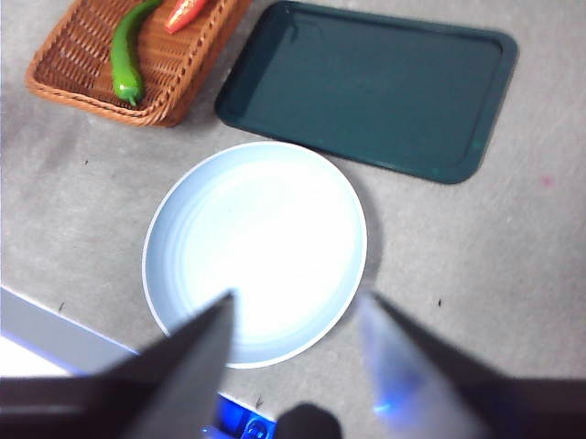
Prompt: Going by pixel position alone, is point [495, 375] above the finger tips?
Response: No.

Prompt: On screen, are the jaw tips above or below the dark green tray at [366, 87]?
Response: In the image, the jaw tips are below the dark green tray at [366, 87].

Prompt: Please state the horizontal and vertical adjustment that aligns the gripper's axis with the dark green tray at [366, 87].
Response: Go 0.064m to the right and 0.046m up.

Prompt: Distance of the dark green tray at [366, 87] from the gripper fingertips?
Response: My estimate: 0.326m.

